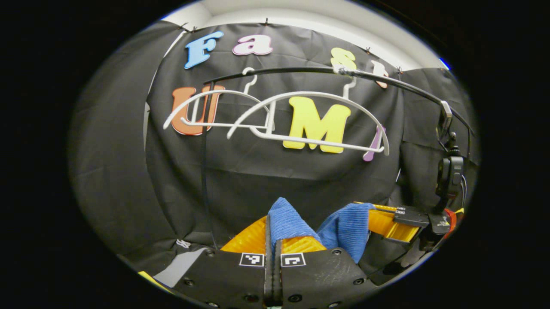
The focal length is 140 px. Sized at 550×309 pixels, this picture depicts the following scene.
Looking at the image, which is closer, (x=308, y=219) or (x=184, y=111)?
(x=184, y=111)

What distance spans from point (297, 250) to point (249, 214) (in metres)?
0.712

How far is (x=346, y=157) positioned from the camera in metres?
0.676

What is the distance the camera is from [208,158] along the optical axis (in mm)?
602

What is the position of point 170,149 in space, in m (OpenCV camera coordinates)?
(-0.548, -0.053, 0.568)

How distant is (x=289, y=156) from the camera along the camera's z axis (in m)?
0.639

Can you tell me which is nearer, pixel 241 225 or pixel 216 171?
pixel 216 171

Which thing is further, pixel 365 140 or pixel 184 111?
pixel 365 140

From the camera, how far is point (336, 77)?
569 mm

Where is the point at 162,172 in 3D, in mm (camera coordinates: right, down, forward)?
(-651, 94, 592)

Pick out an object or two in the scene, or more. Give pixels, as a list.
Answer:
- blue garment (343, 229)

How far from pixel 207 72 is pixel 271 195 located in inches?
30.92

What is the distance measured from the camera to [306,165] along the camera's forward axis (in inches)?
25.85

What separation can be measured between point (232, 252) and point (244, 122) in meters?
0.594

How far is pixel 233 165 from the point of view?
62.2 centimetres

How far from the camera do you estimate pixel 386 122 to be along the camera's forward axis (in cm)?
59.2

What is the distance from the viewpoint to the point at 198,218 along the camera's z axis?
722mm

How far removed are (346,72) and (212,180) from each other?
0.704m
